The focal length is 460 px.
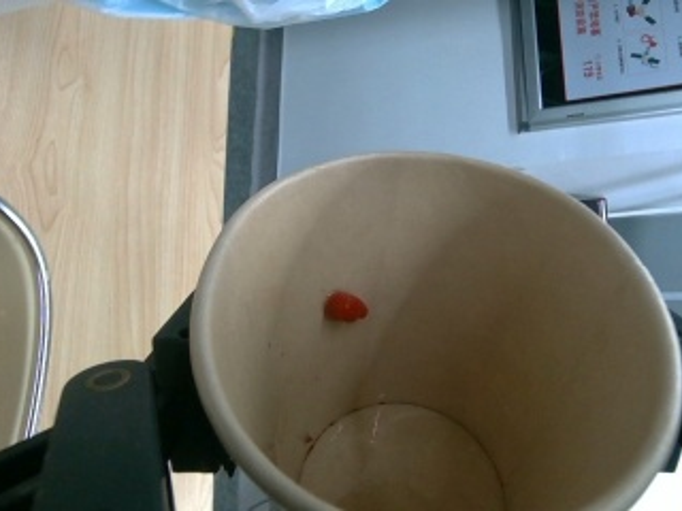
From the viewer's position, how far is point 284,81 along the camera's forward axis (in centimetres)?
172.8

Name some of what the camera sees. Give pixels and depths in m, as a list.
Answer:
- single red berry [344,307]: 0.113 m

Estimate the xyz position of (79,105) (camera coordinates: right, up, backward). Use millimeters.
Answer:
(-186, 108, -341)

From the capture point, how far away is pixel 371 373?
13.4 cm

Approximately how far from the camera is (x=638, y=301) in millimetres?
73

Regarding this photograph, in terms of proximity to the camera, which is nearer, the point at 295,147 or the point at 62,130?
the point at 62,130

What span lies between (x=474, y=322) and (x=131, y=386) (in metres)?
0.080

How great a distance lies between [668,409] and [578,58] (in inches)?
60.59

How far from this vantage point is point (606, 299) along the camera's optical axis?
8.0cm

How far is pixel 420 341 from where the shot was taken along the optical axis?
12.8cm

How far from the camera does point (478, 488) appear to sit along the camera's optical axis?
0.117 metres

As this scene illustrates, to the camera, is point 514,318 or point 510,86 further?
point 510,86

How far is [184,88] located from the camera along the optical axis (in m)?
0.445

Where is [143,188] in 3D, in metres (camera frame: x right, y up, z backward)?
(-0.162, 0.056, -0.392)

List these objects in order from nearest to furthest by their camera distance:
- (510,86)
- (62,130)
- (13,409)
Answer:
(13,409), (62,130), (510,86)

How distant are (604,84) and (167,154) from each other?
4.318ft

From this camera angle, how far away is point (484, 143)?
1409 mm

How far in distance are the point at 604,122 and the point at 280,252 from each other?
1.460m
